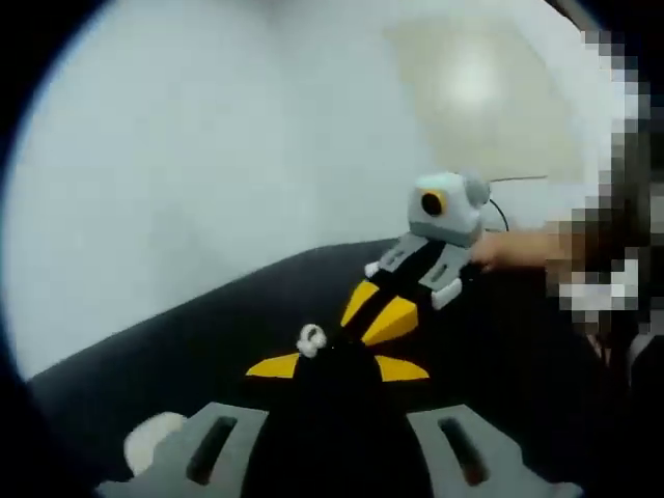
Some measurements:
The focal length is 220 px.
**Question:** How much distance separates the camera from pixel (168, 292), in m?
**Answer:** approximately 0.414 metres

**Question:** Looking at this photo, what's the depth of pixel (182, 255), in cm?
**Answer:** approximately 45.3 centimetres

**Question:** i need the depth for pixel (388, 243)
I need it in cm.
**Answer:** approximately 64.3 centimetres

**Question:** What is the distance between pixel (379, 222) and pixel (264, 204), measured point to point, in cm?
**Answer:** approximately 39.5 centimetres

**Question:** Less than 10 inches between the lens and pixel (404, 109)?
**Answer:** no

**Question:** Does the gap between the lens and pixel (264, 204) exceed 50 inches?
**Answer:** no

